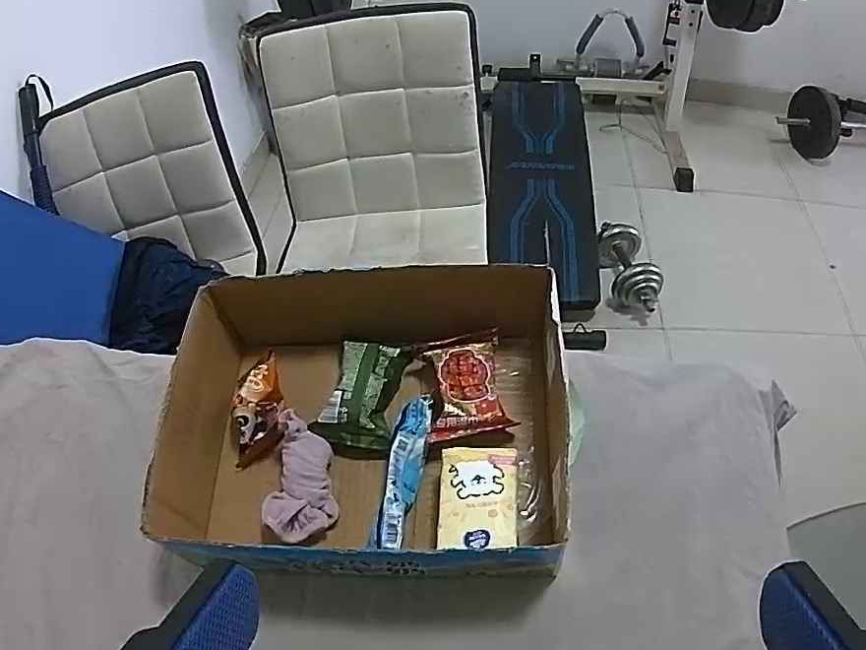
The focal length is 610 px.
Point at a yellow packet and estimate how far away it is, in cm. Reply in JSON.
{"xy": [476, 499], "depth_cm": 47.7}
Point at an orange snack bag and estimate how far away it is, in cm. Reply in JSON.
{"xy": [258, 406], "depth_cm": 51.9}
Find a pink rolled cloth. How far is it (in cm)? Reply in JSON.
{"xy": [301, 486], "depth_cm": 48.9}
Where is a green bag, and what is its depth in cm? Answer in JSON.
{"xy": [365, 395], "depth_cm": 53.1}
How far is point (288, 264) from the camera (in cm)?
111.1
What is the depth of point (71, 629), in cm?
44.2
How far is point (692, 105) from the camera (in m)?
2.12
